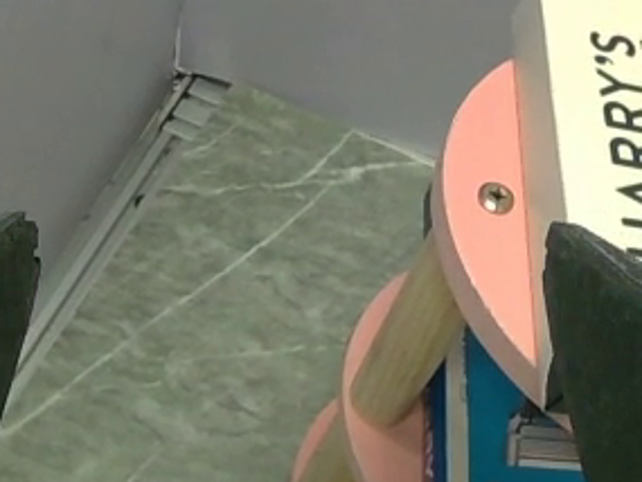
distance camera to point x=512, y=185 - 0.304 m
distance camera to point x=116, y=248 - 0.679 m
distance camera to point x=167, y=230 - 0.694 m
